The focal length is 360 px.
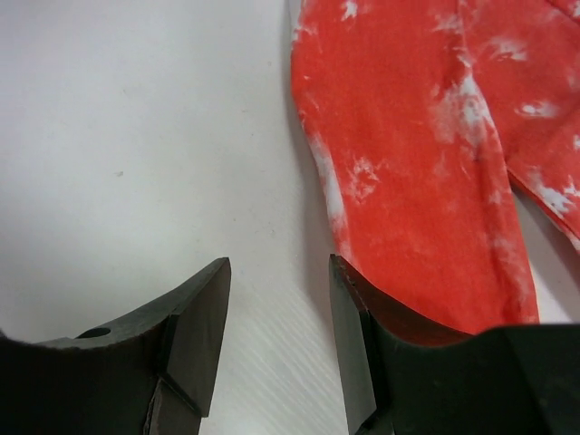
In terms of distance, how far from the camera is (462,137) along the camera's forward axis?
0.885 feet

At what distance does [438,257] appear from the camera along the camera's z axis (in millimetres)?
258

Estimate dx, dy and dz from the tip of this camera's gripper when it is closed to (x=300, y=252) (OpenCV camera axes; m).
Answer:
(0.011, 0.003, 0.102)

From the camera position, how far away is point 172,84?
0.864 ft

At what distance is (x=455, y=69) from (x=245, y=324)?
9.70 inches

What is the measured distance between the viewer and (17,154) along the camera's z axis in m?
0.24

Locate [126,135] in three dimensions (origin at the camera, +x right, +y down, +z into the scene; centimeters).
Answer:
(-11.7, -6.0, 25.1)

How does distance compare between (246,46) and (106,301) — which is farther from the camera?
(246,46)

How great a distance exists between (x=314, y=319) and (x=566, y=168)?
0.21 metres

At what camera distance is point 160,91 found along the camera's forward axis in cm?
26.1

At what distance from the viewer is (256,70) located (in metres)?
0.27

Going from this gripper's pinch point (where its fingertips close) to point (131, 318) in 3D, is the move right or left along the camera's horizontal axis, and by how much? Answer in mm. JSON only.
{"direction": "left", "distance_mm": 34}

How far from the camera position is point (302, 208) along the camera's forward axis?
0.26 meters

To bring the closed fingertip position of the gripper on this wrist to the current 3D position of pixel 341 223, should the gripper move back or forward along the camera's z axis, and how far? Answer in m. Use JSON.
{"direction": "forward", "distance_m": 0.078}

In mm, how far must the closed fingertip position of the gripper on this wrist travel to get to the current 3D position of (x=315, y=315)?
107

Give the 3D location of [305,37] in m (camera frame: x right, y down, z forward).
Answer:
(0.010, -0.135, 0.264)

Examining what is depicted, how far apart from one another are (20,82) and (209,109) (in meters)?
0.13

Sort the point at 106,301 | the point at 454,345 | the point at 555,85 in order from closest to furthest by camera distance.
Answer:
the point at 454,345 → the point at 106,301 → the point at 555,85

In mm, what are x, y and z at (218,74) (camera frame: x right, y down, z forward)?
(-55, -110, 270)

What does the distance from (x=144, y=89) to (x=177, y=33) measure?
0.05 m

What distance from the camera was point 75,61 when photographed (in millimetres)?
257

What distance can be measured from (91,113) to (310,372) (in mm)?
234

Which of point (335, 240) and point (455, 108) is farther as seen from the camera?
point (455, 108)

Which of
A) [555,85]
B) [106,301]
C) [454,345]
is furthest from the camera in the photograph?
[555,85]

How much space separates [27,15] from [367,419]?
1.110ft

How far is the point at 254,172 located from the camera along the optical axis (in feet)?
0.85
